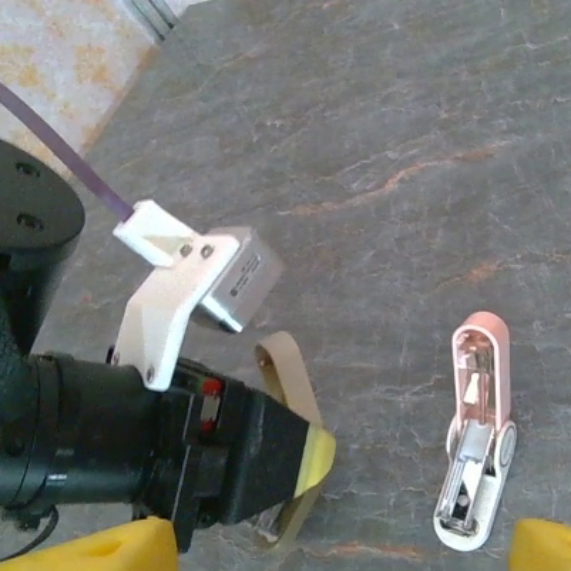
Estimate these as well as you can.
Question: How wide is the stapler at (473, 462), so I know how far to open the claw? [inches] Return JSON.
Answer: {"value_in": 1.3}

Question: Estimate the actual length of the stapler at (473, 462). [inches] Return JSON.
Answer: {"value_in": 4.5}

Question: what depth is the stapler at (473, 462) at
[inches] Return JSON.
Answer: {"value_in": 10.6}

